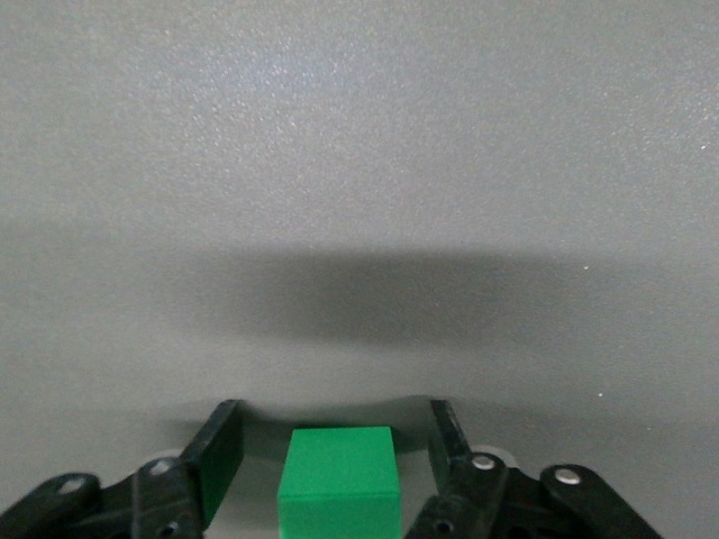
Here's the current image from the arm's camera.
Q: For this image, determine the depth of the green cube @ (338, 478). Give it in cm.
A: The camera is 12.6 centimetres from the green cube @ (338, 478).
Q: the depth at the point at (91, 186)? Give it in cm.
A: About 13.2 centimetres.
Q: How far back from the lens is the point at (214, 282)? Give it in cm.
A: 13.8 centimetres or so.
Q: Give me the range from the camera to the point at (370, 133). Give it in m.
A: It's 0.131 metres away.
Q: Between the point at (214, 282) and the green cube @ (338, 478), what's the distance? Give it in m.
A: It comes to 0.071 metres.
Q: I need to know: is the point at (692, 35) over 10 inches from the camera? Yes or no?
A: No
